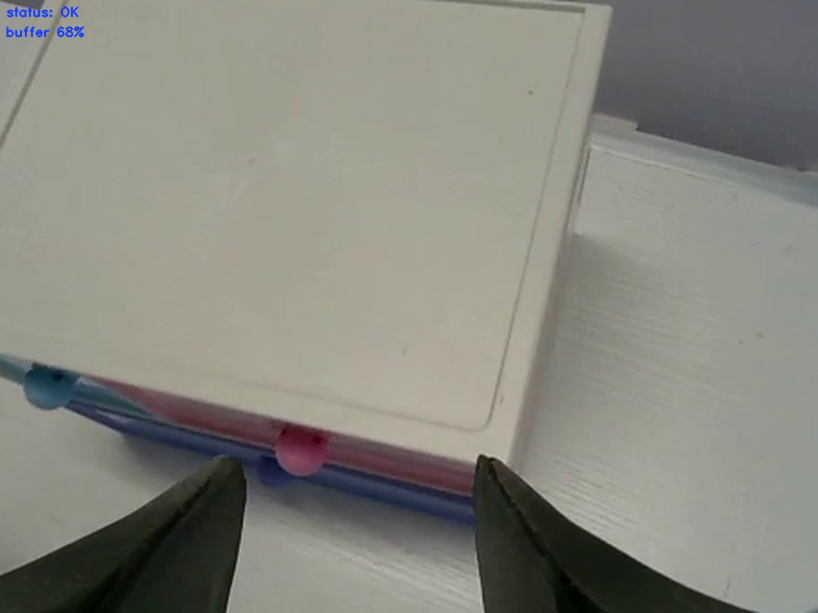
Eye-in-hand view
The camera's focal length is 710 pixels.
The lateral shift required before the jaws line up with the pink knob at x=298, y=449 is 3 cm left.
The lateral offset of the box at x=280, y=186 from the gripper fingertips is 3 cm left.
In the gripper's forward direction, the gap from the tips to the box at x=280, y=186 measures 13 cm.
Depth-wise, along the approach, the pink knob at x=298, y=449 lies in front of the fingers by 6 cm.
